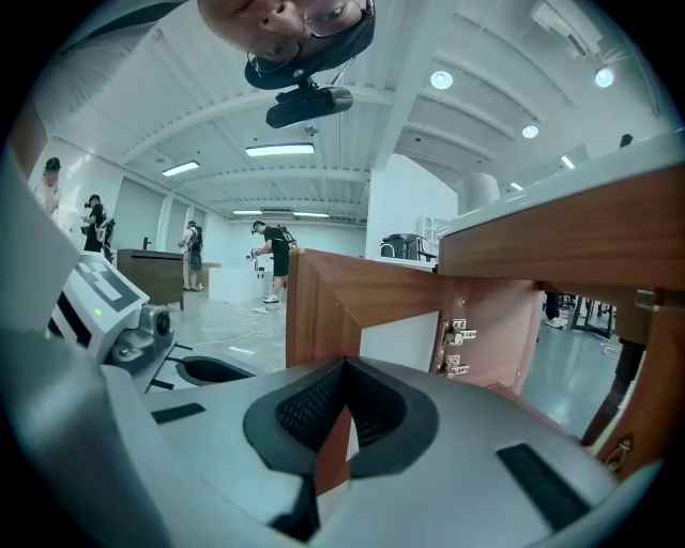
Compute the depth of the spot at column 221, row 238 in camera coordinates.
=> 16.0 feet
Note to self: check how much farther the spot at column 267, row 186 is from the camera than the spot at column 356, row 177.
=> 2.1 feet
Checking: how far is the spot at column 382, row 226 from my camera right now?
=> 9.2 feet
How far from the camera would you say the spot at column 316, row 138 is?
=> 7.0 feet
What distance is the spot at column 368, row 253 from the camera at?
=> 9.2 feet
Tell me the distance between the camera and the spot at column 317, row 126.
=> 6.3 feet
